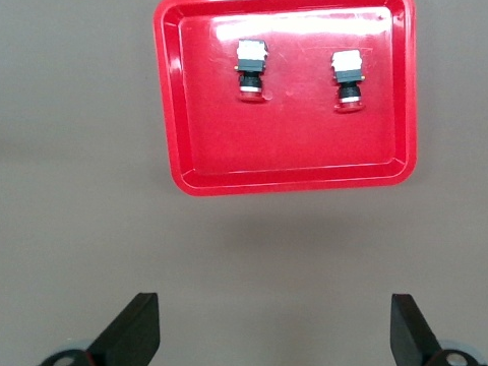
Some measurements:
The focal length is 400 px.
Prompt: How far does the hand need to go straight ahead to be even with the red tray at pixel (283, 143)?
Response: 39.1 centimeters.

Prompt: In the gripper's own coordinates, how far up or down is the red tray at pixel (283, 143) from its approach axis?
Response: Up: 4.2 centimeters.

